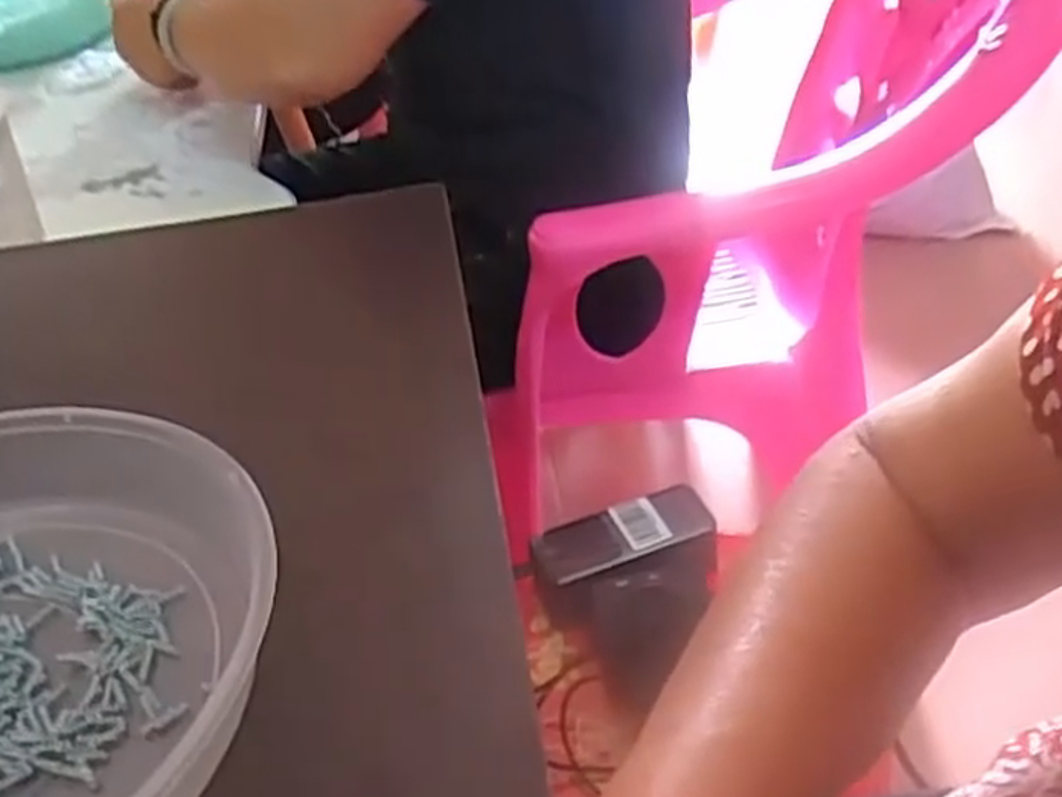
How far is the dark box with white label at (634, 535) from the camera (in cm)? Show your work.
Endpoints: (533, 568), (706, 505)
Physical size ≈ 13.1 cm
Size in pixels = √((706 - 533)² + (568 - 505)²) = 184 px
Focal length ≈ 1070 px
Depth = focal length · physical size / size in pixels = 1070 · 13.1 / 184 = 76.2 cm
